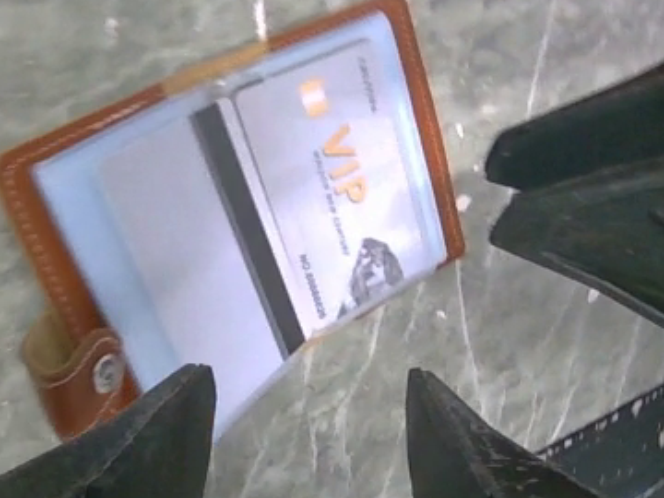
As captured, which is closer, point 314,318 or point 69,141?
point 69,141

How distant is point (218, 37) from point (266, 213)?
5.6cm

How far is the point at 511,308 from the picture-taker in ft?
1.06

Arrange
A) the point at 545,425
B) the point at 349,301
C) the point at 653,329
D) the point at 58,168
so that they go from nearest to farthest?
the point at 58,168 < the point at 349,301 < the point at 545,425 < the point at 653,329

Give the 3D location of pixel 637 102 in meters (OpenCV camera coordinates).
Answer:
(0.078, -0.037, 0.185)

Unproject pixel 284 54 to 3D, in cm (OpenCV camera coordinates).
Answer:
(-1.5, -6.3, 23.8)

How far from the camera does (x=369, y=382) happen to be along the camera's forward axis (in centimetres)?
28.3

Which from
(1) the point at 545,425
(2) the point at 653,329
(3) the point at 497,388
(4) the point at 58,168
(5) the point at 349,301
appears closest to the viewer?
(4) the point at 58,168

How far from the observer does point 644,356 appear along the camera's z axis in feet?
1.29

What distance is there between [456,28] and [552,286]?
130 mm

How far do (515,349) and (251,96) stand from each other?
17.5 centimetres

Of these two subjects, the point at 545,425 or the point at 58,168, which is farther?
the point at 545,425

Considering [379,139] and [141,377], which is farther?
[379,139]

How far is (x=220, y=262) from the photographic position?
0.23 m

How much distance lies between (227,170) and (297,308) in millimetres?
55

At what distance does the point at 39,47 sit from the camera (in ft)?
0.65

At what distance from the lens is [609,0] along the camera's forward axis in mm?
327

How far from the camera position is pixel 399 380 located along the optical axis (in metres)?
0.29

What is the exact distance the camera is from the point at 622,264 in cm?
16.9

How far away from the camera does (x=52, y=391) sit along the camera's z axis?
0.17 metres

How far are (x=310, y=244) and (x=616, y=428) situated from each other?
23.7 centimetres

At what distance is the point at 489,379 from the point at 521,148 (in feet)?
0.51

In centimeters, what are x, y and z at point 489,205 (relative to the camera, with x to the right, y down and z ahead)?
(6.6, -1.8, 30.5)
